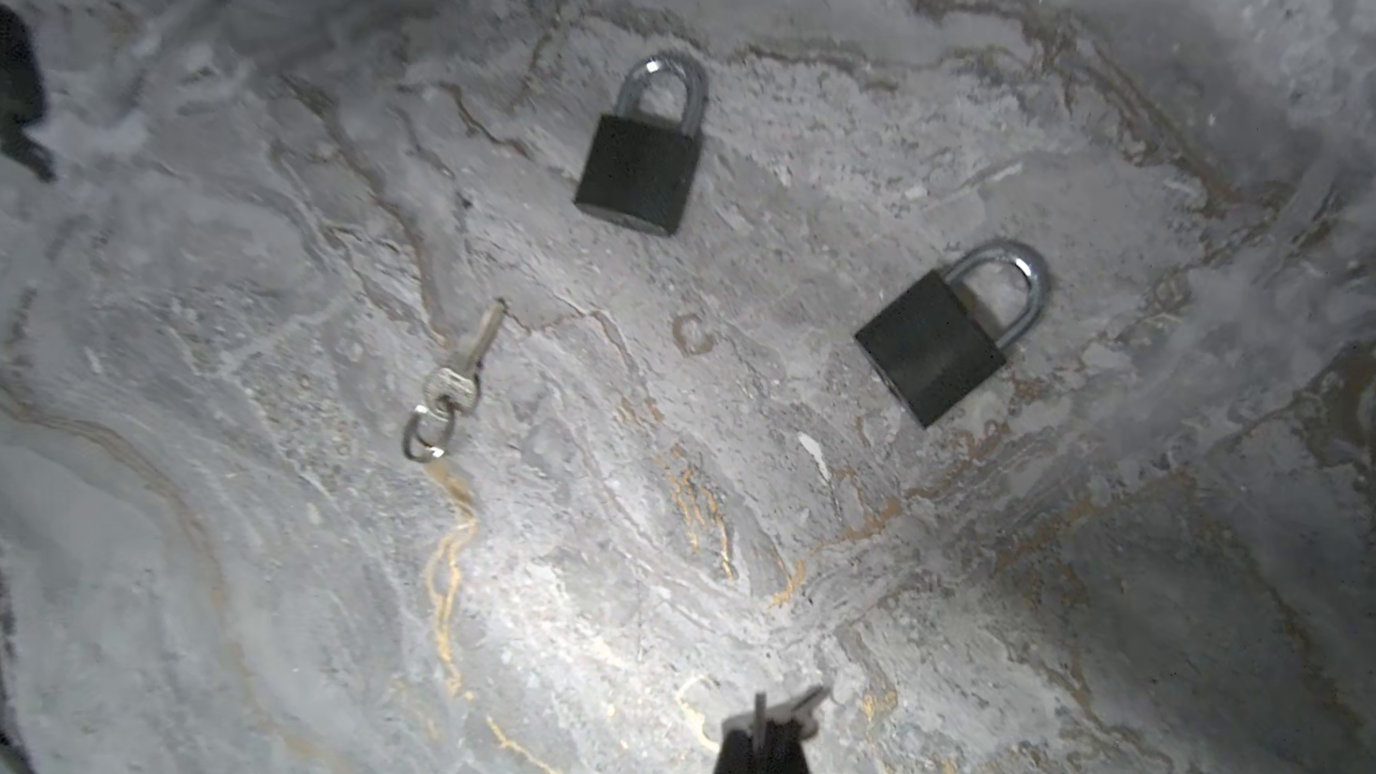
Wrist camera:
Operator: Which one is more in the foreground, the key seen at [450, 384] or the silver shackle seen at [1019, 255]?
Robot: the silver shackle
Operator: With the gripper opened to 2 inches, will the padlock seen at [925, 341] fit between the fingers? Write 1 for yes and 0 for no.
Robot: 1
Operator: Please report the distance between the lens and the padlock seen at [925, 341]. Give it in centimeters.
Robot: 17.2 centimeters
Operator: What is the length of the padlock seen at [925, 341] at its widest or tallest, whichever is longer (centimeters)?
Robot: 5.3 centimeters
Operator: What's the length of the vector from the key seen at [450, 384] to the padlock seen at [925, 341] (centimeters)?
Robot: 14.8 centimeters
